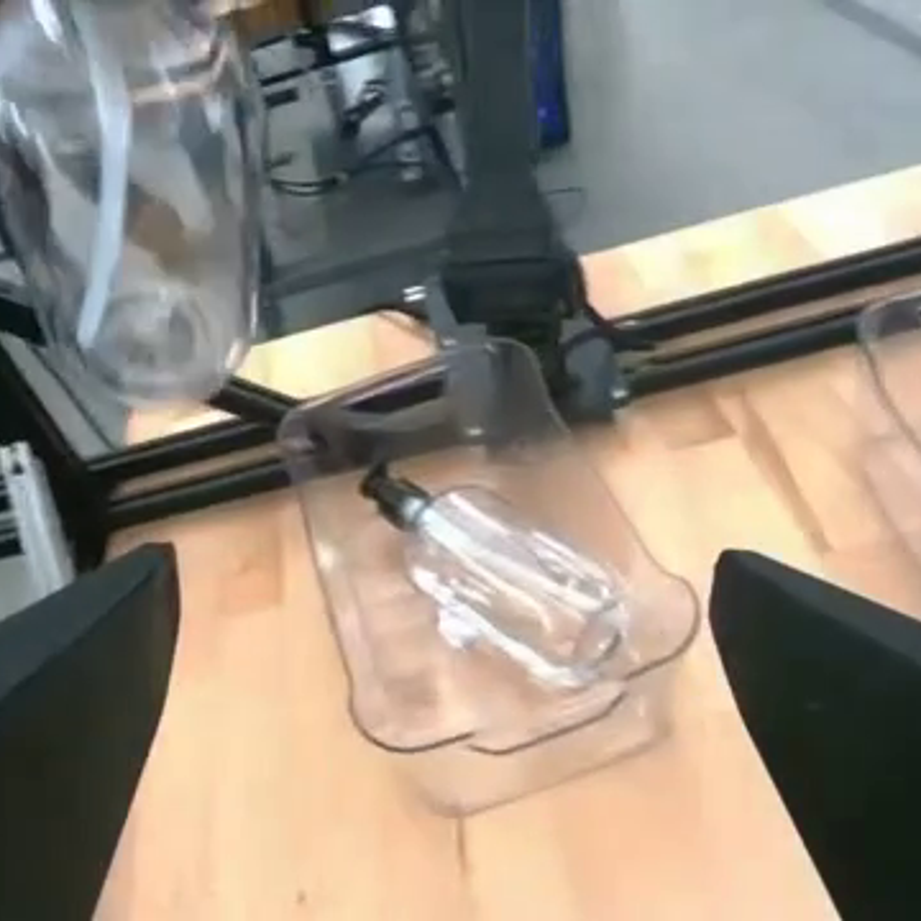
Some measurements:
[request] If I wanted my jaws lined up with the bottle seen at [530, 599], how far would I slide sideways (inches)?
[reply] 3.4 inches right
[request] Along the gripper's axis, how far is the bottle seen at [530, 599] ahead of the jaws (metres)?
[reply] Approximately 0.345 metres
